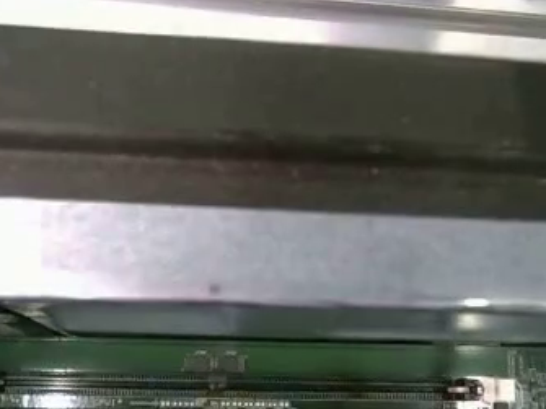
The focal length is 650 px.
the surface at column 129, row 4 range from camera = 24.6 centimeters
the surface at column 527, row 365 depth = 19.1 centimeters
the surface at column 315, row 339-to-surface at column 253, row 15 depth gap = 6.1 centimeters
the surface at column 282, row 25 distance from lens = 24.7 centimeters
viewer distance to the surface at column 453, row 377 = 18.7 centimeters
